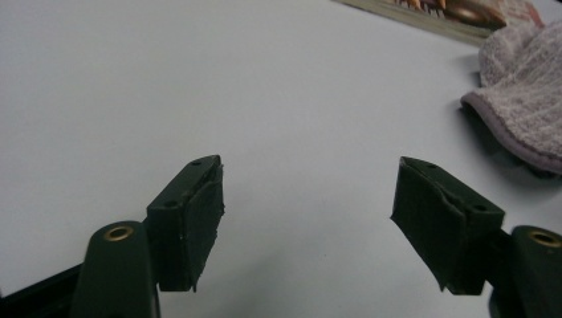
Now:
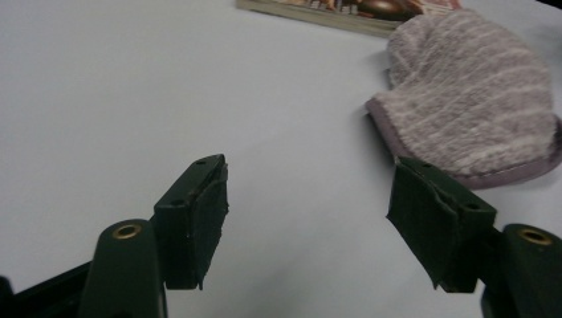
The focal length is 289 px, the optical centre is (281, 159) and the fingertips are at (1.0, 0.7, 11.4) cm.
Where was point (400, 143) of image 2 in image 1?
[508, 132]
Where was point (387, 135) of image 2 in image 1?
[492, 125]
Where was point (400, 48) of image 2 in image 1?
[496, 51]
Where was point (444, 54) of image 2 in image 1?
[549, 59]
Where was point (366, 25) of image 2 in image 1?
[454, 30]
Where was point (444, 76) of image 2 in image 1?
[551, 78]
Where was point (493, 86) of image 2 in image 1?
out of view
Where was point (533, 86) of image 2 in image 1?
out of view
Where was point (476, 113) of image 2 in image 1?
out of view
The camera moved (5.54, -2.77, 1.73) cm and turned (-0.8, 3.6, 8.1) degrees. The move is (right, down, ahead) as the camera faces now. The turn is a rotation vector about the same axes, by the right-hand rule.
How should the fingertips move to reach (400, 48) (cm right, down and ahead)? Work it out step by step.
Match in image 1: (496, 51)
Lens distortion: small
Without the rotation = (496, 51) rotated by (0.8, -3.6, -8.1) degrees = (454, 24)
Parallax in x = 454 - 400 = 54 px
Pixels from centre = 454 - 281 = 173 px
Depth = (focal length × move right - pixels from centre × move ahead) / parallax = (289 × 5.54 - 173 × 1.73) / 54 = (1601.06 - 299.29) / 54 = 1301.77 / 54 = 24.1 cm
Right of the camera ≈ 10.1 cm
Down from the camera ≈ -9.4 cm
From the fingertips = (right, down, depth) - fingertips = (10.1, -9.4, 24.1) - (1.0, 0.7, 11.4) = (9.1, -10.1, 12.7) cm
Would closing now pinch that exact spot? no
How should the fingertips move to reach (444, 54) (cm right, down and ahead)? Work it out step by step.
Match in image 1: (549, 59)
Lens distortion: small
Without the rotation = (549, 59) rotated by (0.8, -3.6, -8.1) degrees = (503, 26)
Parallax in x = 503 - 444 = 59 px
Pixels from centre = 503 - 281 = 222 px
Depth = (focal length × move right - pixels from centre × move ahead) / parallax = (289 × 5.54 - 222 × 1.73) / 59 = (1601.06 - 384.06) / 59 = 1217 / 59 = 20.6 cm
Right of the camera = (x - centre x) × depth / focal length = (444 - 281) × 20.6 / 289 = 11.6 cm
Down from the camera = (y - centre y) × depth / focal length = (54 - 159) × 20.6 / 289 = -7.5 cm
From the fingertips = (right, down, depth) - fingertips = (11.6, -7.5, 20.6) - (1.0, 0.7, 11.4) = (10.6, -8.2, 9.2) cm
Would closing now pinch that exact spot? no
